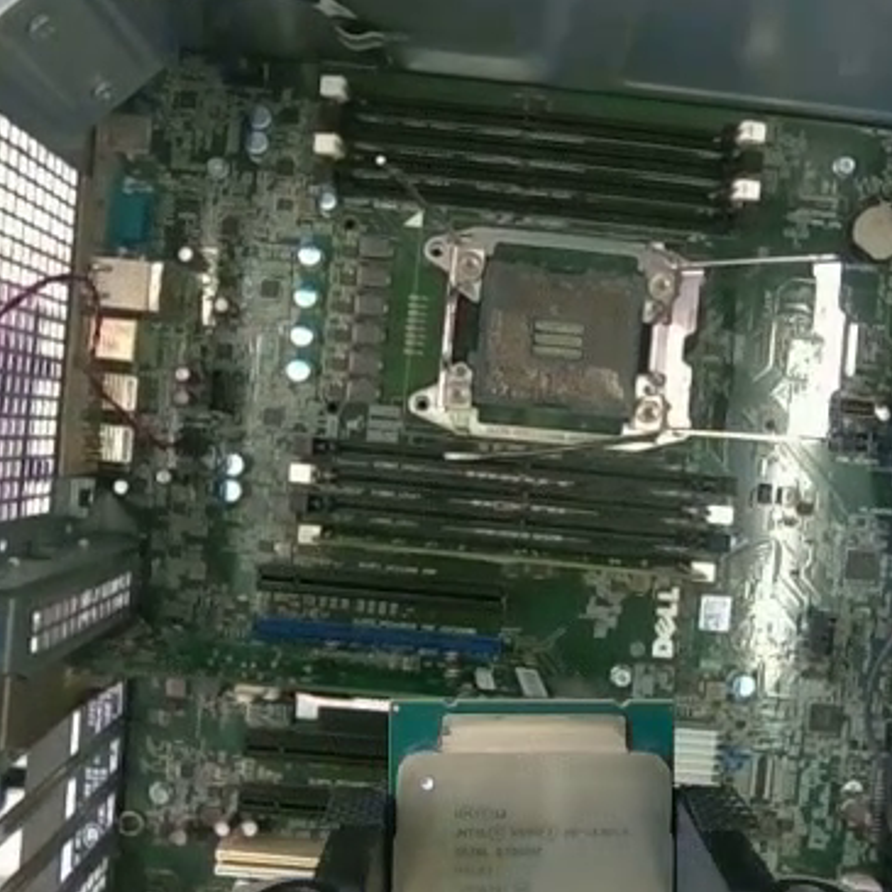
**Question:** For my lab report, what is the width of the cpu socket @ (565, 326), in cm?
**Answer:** 8.8 centimeters

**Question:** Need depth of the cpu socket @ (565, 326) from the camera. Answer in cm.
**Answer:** 35.5 centimeters

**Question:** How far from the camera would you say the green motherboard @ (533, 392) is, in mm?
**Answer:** 355 millimeters

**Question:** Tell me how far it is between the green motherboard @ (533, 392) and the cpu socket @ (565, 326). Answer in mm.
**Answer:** 27 millimeters

